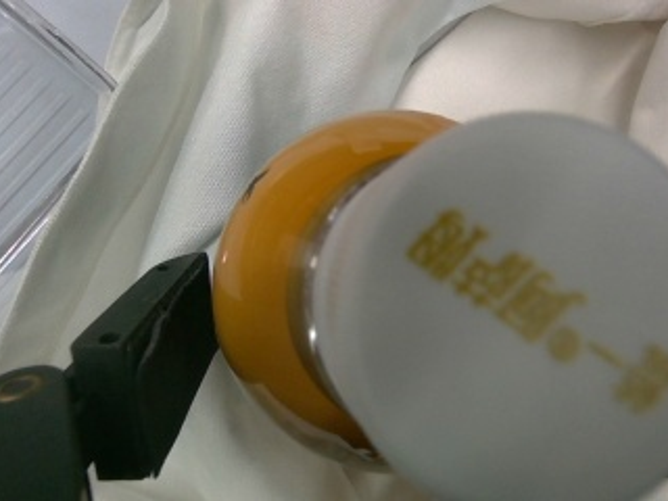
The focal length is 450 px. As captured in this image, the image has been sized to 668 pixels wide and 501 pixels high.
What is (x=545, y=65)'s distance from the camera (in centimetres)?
20.6

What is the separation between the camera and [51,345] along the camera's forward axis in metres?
0.119

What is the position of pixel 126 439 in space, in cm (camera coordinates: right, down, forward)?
(-3.2, 2.9, 6.8)

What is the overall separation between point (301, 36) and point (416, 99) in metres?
0.085

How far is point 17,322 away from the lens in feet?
0.342

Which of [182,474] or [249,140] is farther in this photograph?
[182,474]

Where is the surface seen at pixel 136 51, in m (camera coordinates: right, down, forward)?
(-0.084, -0.085, 0.190)

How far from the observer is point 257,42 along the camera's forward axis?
0.122 meters

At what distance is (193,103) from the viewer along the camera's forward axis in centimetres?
12.4

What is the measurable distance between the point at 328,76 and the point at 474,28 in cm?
10.4

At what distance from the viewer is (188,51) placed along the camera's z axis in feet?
0.392

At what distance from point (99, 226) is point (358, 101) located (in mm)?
86

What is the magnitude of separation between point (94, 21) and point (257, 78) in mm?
117

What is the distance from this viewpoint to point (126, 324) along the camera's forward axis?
2.81 inches

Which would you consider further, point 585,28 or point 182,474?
point 585,28

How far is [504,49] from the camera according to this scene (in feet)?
0.671

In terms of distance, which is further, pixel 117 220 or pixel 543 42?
pixel 543 42
